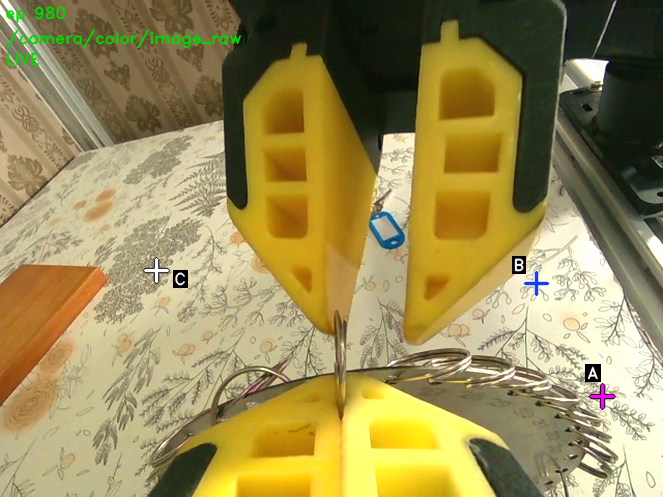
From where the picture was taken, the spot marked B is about 27 cm away.
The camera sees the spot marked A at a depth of 21 cm.
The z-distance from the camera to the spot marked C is 40 cm.
